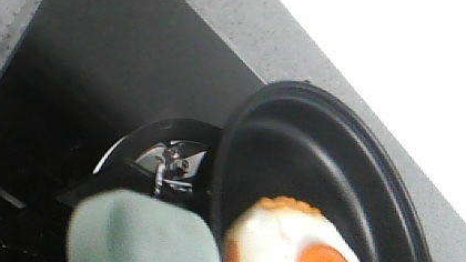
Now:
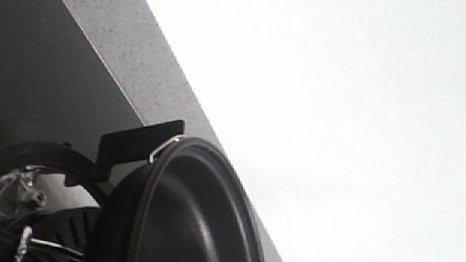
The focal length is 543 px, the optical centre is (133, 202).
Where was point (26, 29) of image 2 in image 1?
[160, 32]
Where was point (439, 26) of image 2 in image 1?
out of view
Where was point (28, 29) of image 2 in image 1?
[162, 32]
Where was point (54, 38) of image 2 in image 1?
[186, 36]
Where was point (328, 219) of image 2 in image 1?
out of view
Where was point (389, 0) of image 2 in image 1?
out of view
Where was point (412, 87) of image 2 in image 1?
out of view
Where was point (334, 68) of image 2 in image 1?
out of view
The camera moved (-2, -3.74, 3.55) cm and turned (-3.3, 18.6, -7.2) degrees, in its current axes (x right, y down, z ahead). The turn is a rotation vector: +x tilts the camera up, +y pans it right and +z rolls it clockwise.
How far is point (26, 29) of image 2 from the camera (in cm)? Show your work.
Match in image 1: (160, 32)
Lens distortion: small
Without the rotation = (160, 32) rotated by (3.3, -18.6, 7.2) degrees = (4, -16)
Disparity in y = -16 - 29 = -45 px
Pixels from centre = -16 - 202 = -218 px
Depth = (focal length * move down - pixels from centre * move ahead) / disparity = (543 * (-3.74) - (-218) * 3.55) / (-45) = (-2030.82 - (-773.9)) / (-45) = -1256.92 / (-45) = 27.9 cm
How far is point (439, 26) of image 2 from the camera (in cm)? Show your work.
Match in image 1: out of view, so can't triangulate
Depth: about 38.1 cm
